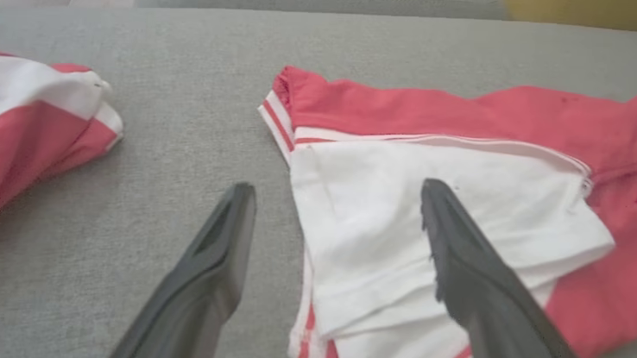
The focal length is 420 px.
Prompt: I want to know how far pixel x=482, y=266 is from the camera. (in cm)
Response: 8

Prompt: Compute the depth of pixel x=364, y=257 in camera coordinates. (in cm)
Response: 18

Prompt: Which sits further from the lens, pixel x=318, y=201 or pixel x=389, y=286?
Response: pixel x=318, y=201

